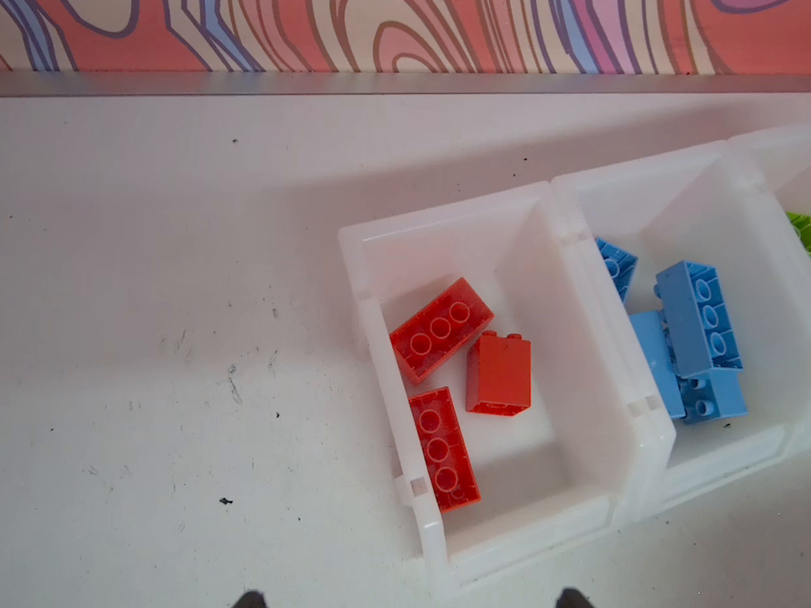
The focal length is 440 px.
**If the red lego @ 449,322 should be pushed away from the blue brick @ 703,341, do the fingers go on its left or right side in the camera image?**
Right

**If the blue brick @ 703,341 were turned to face the red lego @ 449,322, would it be facing to the left or right in the photo?**
Left

